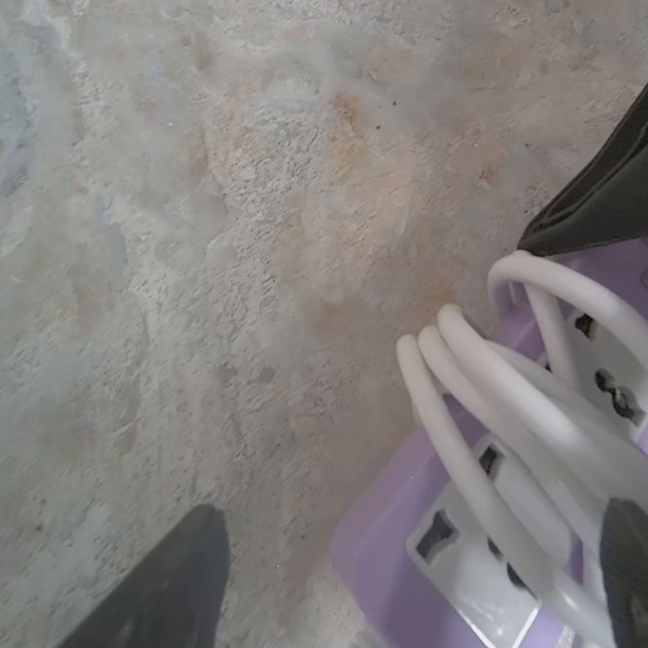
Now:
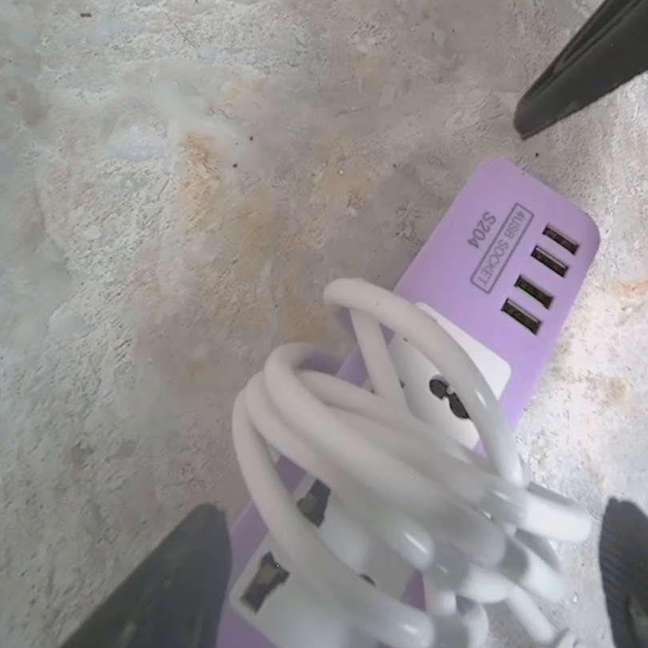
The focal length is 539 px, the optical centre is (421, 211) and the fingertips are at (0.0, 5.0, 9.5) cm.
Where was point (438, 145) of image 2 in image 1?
[570, 130]
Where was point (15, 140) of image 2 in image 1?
[187, 81]
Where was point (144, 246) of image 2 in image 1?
[292, 191]
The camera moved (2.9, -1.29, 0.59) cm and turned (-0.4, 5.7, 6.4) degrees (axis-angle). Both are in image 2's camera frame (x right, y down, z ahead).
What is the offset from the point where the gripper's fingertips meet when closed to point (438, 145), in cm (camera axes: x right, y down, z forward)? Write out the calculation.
Same point in image 1: (570, 130)
Lens distortion: small
Without the rotation = (570, 130) rotated by (0.4, -5.7, -6.4) degrees = (504, 115)
Parallax in x = 504 - 438 = 66 px
Pixels from centre = 504 - 421 = 83 px
Depth = (focal length · move right - pixels from centre · move ahead) / parallax = (539 · 2.9 - 83 · 0.59) / 66 = (1563.1 - 48.97) / 66 = 1514.13 / 66 = 22.9 cm
Right of the camera ≈ 0.7 cm
Down from the camera ≈ -2.6 cm
Offset = (right, down, depth) - fingertips = (0.7, -2.6, 22.9) - (0.0, 5.0, 9.5) = (0.7, -7.6, 13.4) cm
Is that point where the fingertips would close? no
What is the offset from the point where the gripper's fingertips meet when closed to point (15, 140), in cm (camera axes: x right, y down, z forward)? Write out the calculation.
Same point in image 1: (187, 81)
Lens distortion: small
Without the rotation = (187, 81) rotated by (0.4, -5.7, -6.4) degrees = (106, 102)
Parallax in x = 106 - 15 = 91 px
Pixels from centre = 106 - 421 = -315 px
Depth = (focal length · move right - pixels from centre · move ahead) / parallax = (539 · 2.9 - (-315) · 0.59) / 91 = (1563.1 - (-185.85)) / 91 = 1748.95 / 91 = 19.2 cm
Right of the camera = (x - centre x) · depth / focal length = (15 - 421) · 19.2 / 539 = -14.5 cm
Down from the camera = (y - centre y) · depth / focal length = (140 - 211) · 19.2 / 539 = -2.5 cm
Offset = (right, down, depth) - fingertips = (-14.5, -2.5, 19.2) - (0.0, 5.0, 9.5) = (-14.5, -7.5, 9.7) cm
Is that point where the fingertips would close? no
